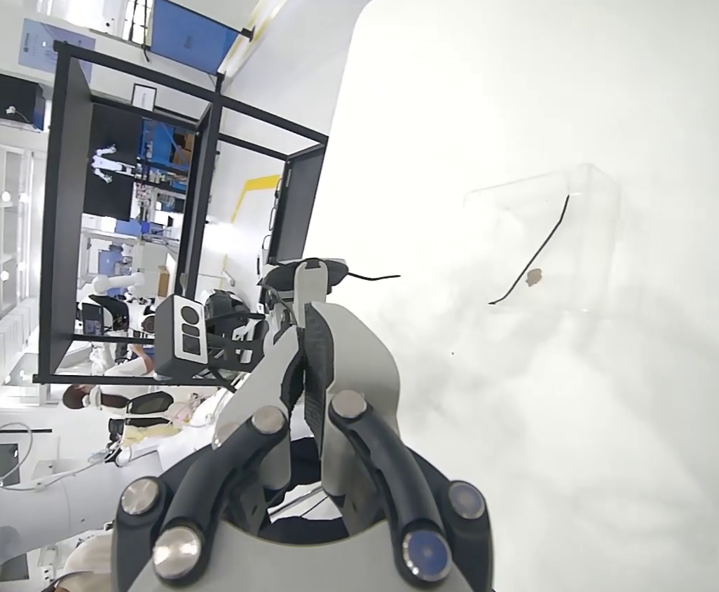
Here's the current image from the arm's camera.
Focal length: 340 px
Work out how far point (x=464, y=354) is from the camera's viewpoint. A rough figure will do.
33 centimeters
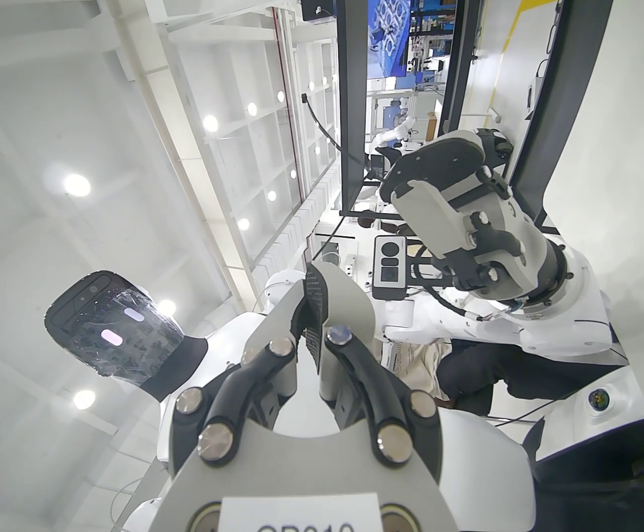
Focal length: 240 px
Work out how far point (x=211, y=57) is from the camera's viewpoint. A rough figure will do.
273 centimeters
